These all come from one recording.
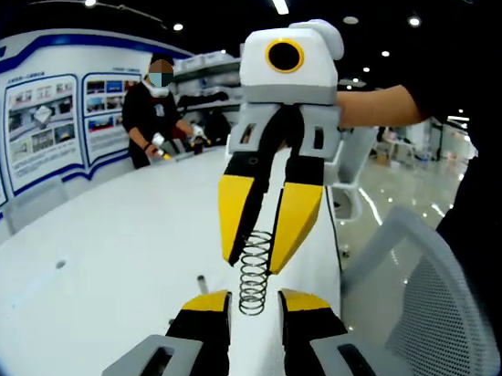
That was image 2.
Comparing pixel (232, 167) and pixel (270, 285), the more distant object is pixel (270, 285).
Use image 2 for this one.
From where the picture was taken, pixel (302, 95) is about 134 mm away.
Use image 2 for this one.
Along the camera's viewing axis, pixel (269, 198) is 630 mm out.
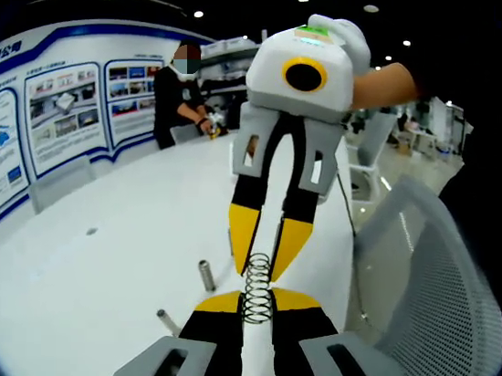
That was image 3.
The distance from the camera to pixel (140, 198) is 555 mm.
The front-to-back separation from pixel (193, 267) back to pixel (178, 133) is 1095 mm.
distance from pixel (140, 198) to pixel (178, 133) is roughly 979 mm
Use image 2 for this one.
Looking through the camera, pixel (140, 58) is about 1955 mm away.
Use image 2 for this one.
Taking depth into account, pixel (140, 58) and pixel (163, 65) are 1644 mm apart.
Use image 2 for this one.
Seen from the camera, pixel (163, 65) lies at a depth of 1047 mm.
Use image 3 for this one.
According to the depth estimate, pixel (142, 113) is 2089 mm from the camera.
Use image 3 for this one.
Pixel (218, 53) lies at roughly 2131 mm from the camera.
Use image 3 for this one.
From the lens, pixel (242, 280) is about 271 mm away.
